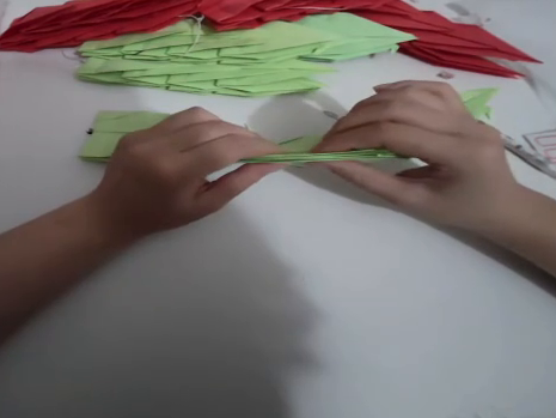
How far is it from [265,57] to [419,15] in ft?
0.597

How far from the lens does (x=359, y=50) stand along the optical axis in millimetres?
333

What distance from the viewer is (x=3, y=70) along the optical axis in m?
0.278

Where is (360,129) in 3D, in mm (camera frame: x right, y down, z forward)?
(47, -60, 224)

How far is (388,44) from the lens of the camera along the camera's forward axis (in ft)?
1.114

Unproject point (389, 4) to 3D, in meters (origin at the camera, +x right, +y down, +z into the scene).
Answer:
(0.114, -0.259, 0.343)

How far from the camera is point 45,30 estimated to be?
10.19 inches

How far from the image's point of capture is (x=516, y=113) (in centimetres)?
37.8

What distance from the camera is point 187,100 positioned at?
304mm

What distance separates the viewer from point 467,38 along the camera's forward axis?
35.6 cm

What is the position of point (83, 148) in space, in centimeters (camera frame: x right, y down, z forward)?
(-14.9, -5.7, 26.8)

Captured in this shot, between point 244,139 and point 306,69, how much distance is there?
0.153m

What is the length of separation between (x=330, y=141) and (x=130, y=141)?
0.120 metres

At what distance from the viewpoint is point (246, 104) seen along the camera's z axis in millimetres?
317

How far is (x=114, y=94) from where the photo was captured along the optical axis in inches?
11.60

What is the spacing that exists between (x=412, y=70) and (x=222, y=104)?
19.8cm
